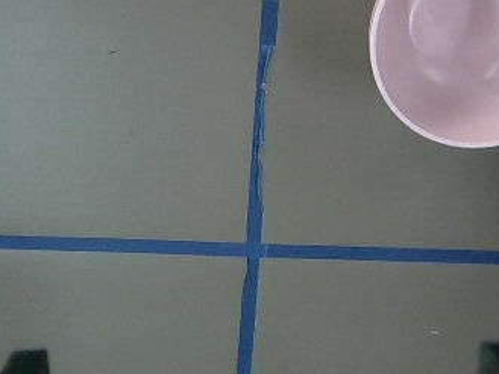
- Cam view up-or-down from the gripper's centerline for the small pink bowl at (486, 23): Up
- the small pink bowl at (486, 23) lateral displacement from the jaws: Right by 0.146 m
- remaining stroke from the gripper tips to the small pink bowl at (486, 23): 0.256 m
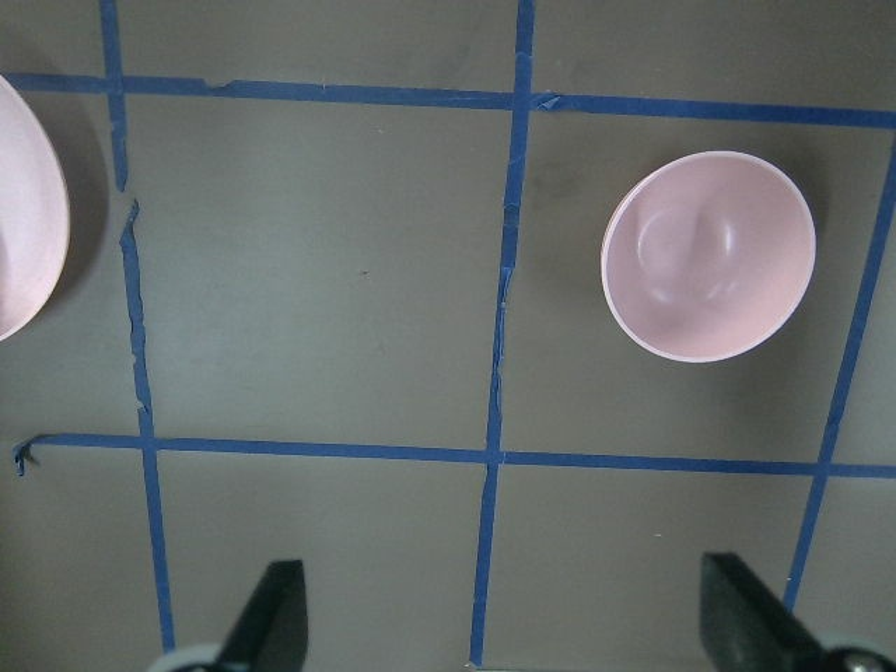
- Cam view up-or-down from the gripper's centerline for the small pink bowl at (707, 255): Up
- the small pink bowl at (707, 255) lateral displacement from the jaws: Right by 0.147 m
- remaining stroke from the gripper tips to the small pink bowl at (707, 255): 0.260 m
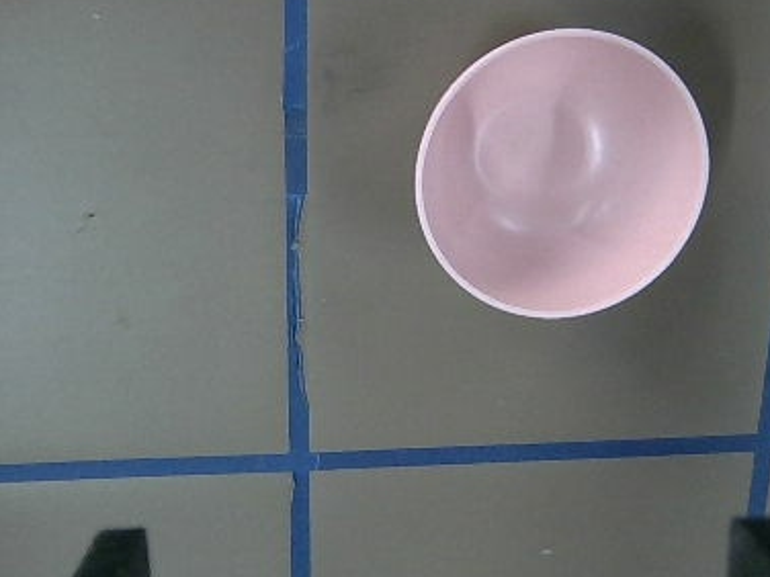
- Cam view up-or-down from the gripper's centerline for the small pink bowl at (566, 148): Up
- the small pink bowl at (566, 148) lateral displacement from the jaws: Right by 0.077 m
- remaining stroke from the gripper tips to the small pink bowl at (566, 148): 0.272 m
